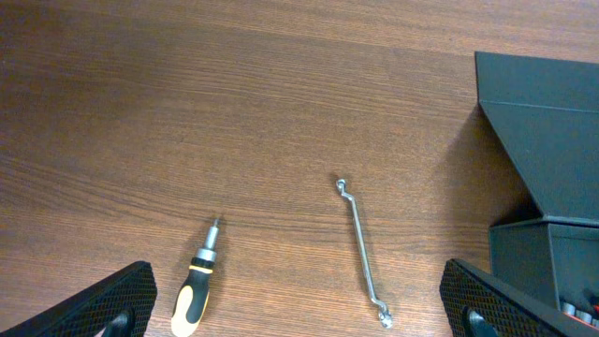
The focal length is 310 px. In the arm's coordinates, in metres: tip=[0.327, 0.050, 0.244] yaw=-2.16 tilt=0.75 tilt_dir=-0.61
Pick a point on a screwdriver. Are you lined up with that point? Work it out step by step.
Screwdriver: at (192, 299)
Going straight down, the gripper lands at: (294, 266)
Error right in the image ≈ -0.100 m
Error up in the image ≈ -0.032 m
Image right, in the arm's axes = (cos(yaw), sin(yaw)) = (cos(-2.16), sin(-2.16)) = (-0.556, -0.831)
Image up, in the arm's axes = (-sin(yaw), cos(yaw)) = (0.831, -0.556)
Move = error right × image right + error up × image up = -0.100 × (-0.556, -0.831) + (-0.032) × (0.831, -0.556) = (0.029, 0.101) m
New position = tip + move = (0.327, 0.050) + (0.029, 0.101) = (0.356, 0.151) m
Distance to move = √(0.029² + 0.101²) = 0.105 m
Lined up (within 0.02 m)? 0.105 ≥ 0.02, so no
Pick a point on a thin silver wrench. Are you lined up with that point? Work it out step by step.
Thin silver wrench: at (386, 317)
Going straight down, the gripper lands at: (294, 266)
Error right in the image ≈ 0.096 m
Error up in the image ≈ -0.051 m
Image right, in the arm's axes = (cos(yaw), sin(yaw)) = (cos(-2.16), sin(-2.16)) = (-0.556, -0.831)
Image up, in the arm's axes = (-sin(yaw), cos(yaw)) = (0.831, -0.556)
Move = error right × image right + error up × image up = 0.096 × (-0.556, -0.831) + (-0.051) × (0.831, -0.556) = (-0.096, -0.051) m
New position = tip + move = (0.327, 0.050) + (-0.096, -0.051) = (0.231, -0.001) m
Distance to move = √((-0.096)² + (-0.051)²) = 0.109 m
Lined up (within 0.02 m)? 0.109 ≥ 0.02, so no
